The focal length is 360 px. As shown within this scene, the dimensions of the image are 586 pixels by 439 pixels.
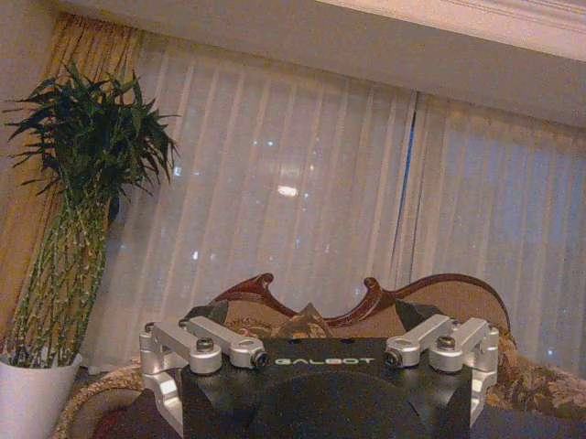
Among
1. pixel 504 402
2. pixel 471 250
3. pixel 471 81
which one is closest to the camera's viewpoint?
pixel 504 402

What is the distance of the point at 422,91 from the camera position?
2.567m

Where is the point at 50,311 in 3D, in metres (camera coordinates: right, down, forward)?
(-1.177, 0.423, 1.733)

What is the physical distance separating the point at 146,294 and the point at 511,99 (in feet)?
9.202

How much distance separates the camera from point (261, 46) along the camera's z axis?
93.23 inches

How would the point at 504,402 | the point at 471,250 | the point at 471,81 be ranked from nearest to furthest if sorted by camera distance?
the point at 504,402 < the point at 471,81 < the point at 471,250

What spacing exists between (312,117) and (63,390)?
87.14 inches

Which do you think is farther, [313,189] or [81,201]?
[313,189]

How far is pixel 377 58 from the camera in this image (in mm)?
2234

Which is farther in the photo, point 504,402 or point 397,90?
point 397,90

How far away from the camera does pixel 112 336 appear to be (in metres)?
2.424

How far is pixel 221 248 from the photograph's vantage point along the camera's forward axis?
254.3 centimetres

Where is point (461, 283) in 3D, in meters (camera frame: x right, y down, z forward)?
(0.924, 0.327, 1.994)

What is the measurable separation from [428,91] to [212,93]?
1542mm

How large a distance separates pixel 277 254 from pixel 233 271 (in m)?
0.329

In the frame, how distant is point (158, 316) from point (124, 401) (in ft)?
5.158

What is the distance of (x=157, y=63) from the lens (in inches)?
102.52

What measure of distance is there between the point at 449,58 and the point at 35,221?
8.930 feet

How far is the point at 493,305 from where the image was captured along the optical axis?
198.1 cm

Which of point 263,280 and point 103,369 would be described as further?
point 103,369

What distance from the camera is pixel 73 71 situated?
1.682m

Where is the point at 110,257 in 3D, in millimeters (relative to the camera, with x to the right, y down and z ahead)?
(-1257, 228, 2456)

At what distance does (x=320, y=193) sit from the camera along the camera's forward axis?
261.4 cm
